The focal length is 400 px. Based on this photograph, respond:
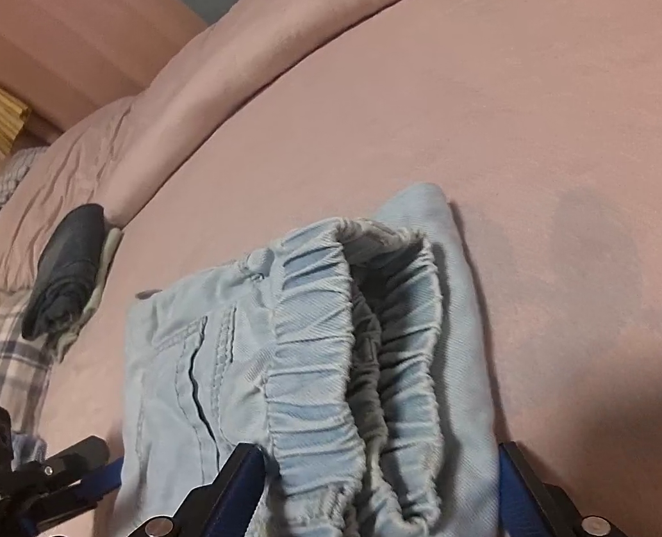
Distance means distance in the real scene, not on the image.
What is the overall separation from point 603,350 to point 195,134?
60.5cm

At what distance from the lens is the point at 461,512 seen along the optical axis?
9.0 centimetres

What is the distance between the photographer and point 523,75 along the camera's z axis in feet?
0.666

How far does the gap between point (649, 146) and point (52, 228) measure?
3.894 ft

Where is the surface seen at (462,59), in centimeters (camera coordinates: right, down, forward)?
(9.0, -16.1, 25.4)

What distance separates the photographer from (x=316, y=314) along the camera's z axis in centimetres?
11.9

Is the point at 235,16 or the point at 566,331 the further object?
the point at 235,16

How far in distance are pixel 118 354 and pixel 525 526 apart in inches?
16.94

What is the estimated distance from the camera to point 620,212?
0.396 feet

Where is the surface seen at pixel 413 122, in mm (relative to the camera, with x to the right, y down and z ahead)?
(50, -97, 242)

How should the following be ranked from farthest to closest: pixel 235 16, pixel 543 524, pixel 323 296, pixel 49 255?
1. pixel 235 16
2. pixel 49 255
3. pixel 323 296
4. pixel 543 524

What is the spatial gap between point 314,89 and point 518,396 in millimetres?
380

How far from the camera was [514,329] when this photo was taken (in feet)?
0.417

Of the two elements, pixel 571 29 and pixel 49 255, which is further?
pixel 49 255

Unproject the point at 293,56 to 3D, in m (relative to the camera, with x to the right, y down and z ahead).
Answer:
(-0.057, -0.289, 0.477)

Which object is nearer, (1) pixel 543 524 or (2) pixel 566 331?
(1) pixel 543 524

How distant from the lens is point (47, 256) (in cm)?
63.0

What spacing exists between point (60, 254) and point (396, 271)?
690 millimetres

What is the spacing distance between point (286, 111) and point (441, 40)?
0.186m

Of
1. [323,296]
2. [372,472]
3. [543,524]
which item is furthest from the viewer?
[323,296]

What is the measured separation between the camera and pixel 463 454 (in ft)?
0.330

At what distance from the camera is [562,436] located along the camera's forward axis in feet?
0.315

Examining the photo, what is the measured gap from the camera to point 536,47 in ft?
0.691
